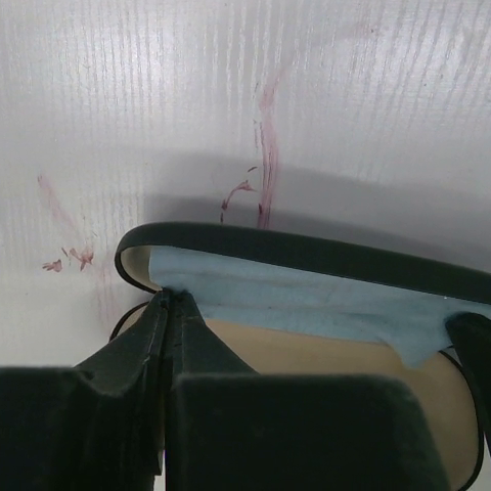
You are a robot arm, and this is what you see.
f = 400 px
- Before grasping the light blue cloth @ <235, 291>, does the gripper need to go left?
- Nope.
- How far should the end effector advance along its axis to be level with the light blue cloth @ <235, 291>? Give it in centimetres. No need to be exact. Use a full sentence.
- The fingertips would draw even with the light blue cloth @ <235, 291> after a forward move of 1cm.
